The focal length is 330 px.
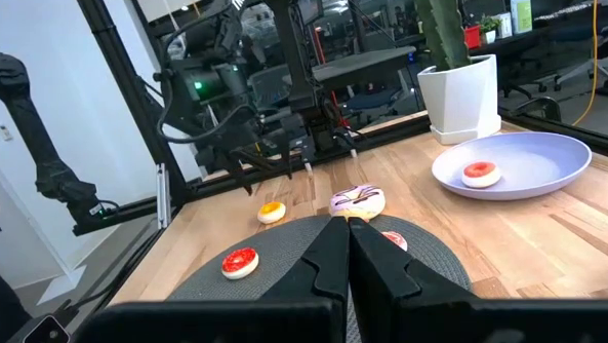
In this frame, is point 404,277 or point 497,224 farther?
point 497,224

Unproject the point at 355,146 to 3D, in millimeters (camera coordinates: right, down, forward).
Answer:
(117, -57, 754)

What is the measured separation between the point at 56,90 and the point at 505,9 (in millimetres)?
3416

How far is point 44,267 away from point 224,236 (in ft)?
9.449

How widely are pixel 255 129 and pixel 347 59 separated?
1.149m

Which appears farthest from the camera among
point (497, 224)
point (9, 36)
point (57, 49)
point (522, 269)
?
point (57, 49)

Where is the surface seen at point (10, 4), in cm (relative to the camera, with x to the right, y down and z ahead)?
(-212.9, -121.1, 251.8)

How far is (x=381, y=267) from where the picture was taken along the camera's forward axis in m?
0.070

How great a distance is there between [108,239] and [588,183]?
3605 millimetres

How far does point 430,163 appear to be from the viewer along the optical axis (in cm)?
58.2

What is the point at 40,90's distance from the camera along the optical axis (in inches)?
102.39

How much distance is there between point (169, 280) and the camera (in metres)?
0.490

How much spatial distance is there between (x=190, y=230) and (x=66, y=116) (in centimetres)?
272.9

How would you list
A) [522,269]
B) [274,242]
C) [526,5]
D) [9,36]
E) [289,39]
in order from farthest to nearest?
[9,36] > [526,5] > [289,39] > [274,242] > [522,269]

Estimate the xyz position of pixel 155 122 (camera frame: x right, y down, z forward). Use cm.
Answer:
(-32.1, -10.6, 73.7)

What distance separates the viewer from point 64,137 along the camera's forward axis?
2.700 m

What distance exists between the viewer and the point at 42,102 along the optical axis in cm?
260.6

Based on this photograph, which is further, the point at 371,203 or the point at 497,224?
the point at 371,203

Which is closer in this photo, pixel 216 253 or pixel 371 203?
pixel 371 203

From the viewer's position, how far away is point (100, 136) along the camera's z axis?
292.5 centimetres

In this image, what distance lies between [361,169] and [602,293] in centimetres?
43.2

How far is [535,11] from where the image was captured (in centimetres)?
224.8

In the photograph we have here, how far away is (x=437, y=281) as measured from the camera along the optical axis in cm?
6.3
